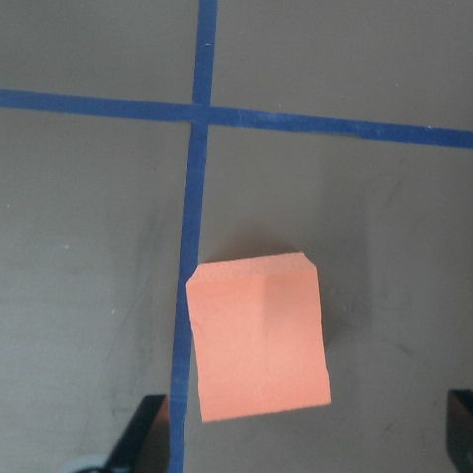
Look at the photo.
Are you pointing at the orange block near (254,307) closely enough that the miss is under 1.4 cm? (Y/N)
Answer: N.
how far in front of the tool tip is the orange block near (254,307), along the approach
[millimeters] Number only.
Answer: 53
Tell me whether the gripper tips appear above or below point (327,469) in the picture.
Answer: Above.
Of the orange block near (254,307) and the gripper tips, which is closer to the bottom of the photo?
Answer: The gripper tips.
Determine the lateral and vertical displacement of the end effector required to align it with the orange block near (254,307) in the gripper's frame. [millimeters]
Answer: left: 20 and up: 20
